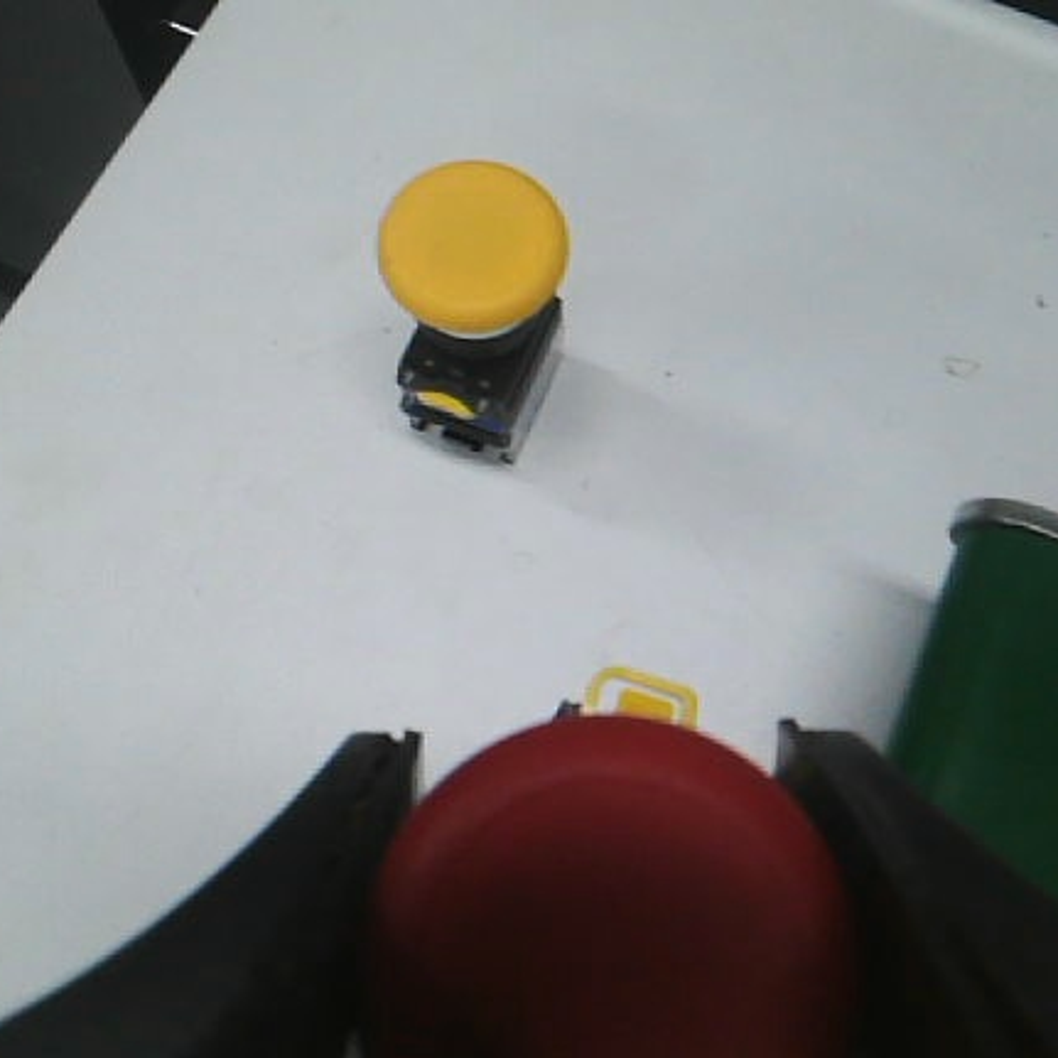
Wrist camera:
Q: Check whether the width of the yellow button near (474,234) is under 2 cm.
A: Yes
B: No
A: B
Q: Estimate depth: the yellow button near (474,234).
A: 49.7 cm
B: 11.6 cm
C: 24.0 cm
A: C
